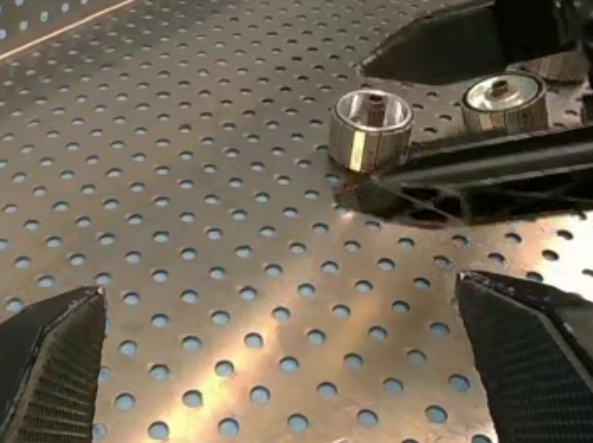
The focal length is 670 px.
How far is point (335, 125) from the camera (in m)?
0.310
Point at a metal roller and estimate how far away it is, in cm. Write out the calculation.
Location: (370, 118)
Endpoints: (330, 130), (410, 130)
Size in pixels = 410 − 330 = 80 px
Real size ≈ 3.6 cm
Distance = focal length × real size ÷ size in pixels = 670 × 3.6 ÷ 80 = 30.1 cm
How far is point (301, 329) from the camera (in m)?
0.236
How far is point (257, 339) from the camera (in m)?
0.234
